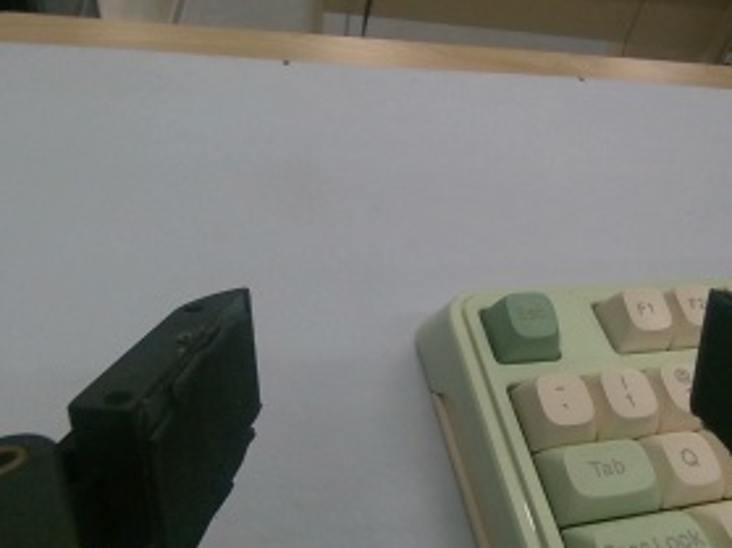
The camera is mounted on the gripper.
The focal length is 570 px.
The green Esc key at (520, 318): how wide?
Answer:
19 millimeters
In the actual world, the keyboard at (630, 541) is how far from the green Esc key at (520, 318)?
Answer:
61 millimeters
From the camera, how far is the keyboard at (630, 541)?
Answer:
123 millimeters
